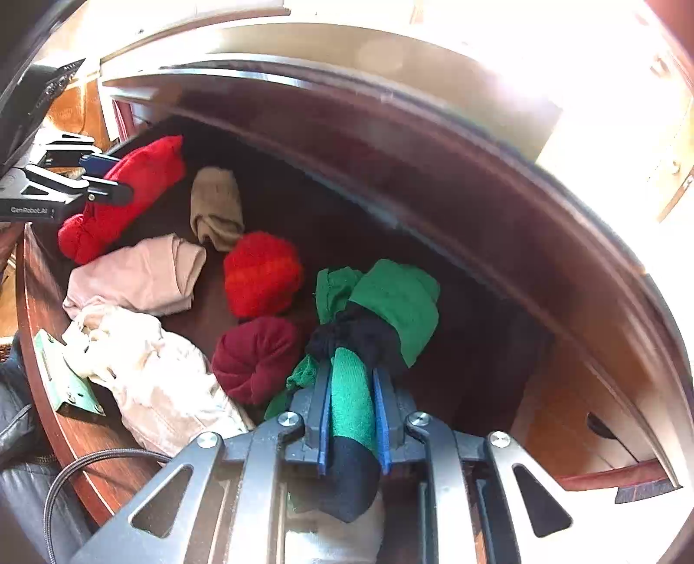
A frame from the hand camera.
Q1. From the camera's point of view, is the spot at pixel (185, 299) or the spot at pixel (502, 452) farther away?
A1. The spot at pixel (185, 299)

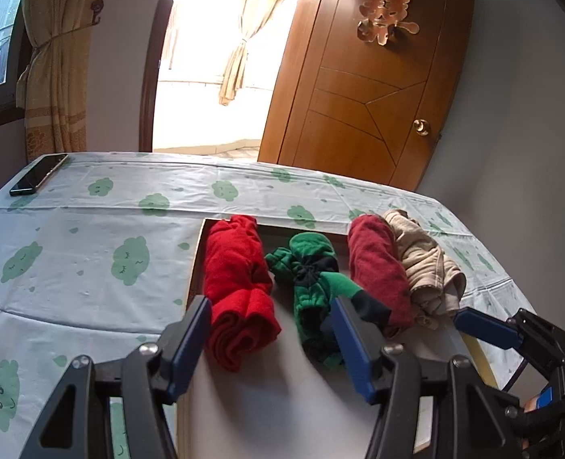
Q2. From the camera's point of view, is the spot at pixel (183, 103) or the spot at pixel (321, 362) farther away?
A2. The spot at pixel (183, 103)

